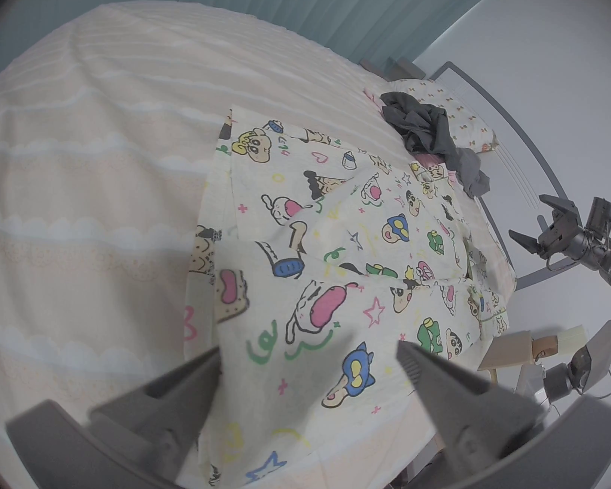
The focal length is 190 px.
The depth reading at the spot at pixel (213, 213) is 13.4 cm.
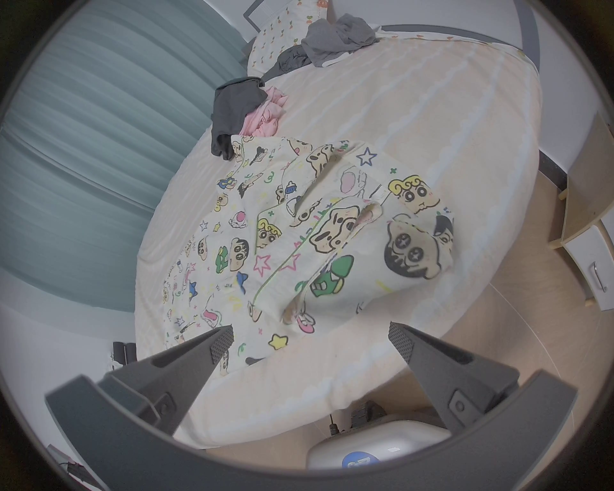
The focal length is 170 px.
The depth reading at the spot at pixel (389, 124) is 18.1 cm.
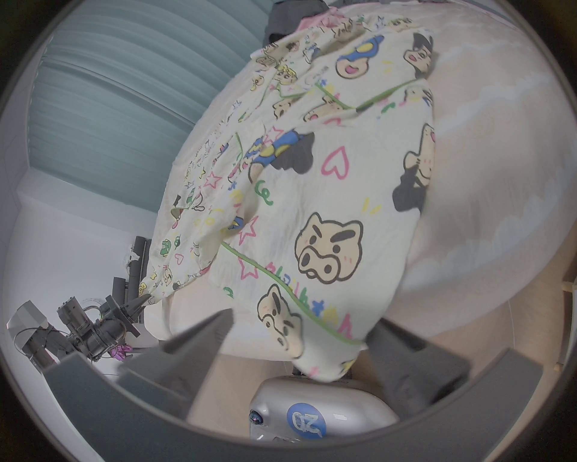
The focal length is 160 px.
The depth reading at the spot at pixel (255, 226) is 12.2 cm.
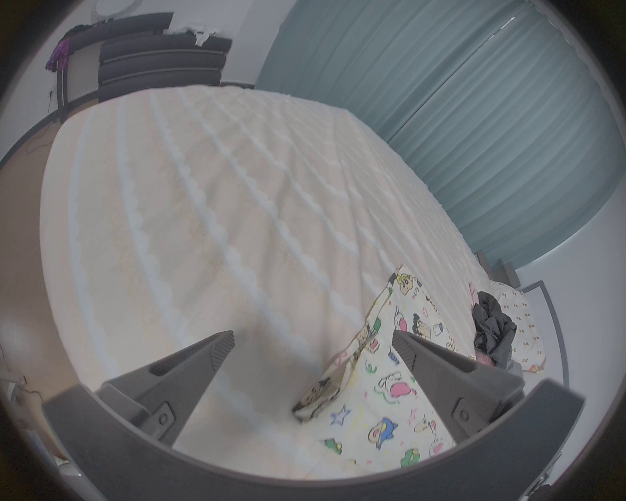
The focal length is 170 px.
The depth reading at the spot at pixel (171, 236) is 14.0 cm.
